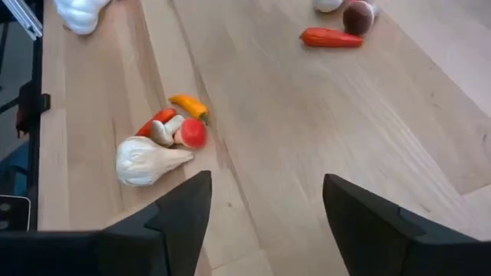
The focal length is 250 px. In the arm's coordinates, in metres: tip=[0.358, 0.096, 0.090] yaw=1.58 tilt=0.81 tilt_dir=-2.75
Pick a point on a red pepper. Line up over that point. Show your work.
Red pepper: at (331, 37)
Spot straight below the gripper: (304, 206)
Gap right in the picture ~ 0.038 m
Gap up in the picture ~ 0.148 m
Picture right, in the arm's axes = (cos(yaw), sin(yaw)) = (cos(1.58), sin(1.58)) = (-0.009, 1.000)
Picture up, in the arm's axes = (-sin(yaw), cos(yaw)) = (-1.000, -0.009)
Move = gap right * picture right + gap up * picture up = 0.038 * (-0.009, 1.000) + 0.148 * (-1.000, -0.009) = (-0.148, 0.037) m
Goal = tip + move = (0.358, 0.096) + (-0.148, 0.037) = (0.210, 0.133) m
Distance to move = sqrt((-0.148)**2 + 0.037**2) = 0.153 m
Lined up already (within 0.02 m)? 0.153 >= 0.02, so no
